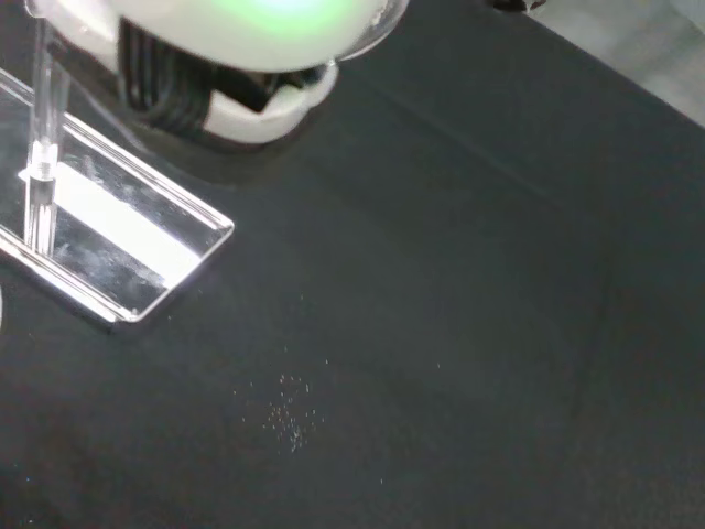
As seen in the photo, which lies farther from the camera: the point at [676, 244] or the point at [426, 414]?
The point at [676, 244] is farther.
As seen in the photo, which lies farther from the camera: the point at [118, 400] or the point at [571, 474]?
The point at [571, 474] is farther.
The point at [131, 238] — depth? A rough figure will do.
It's roughly 0.38 m from the lens.
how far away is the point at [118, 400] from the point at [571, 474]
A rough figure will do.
Looks like 0.25 m.
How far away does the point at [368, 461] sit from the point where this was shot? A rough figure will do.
0.35 m, roughly.
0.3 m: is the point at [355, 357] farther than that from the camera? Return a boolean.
true
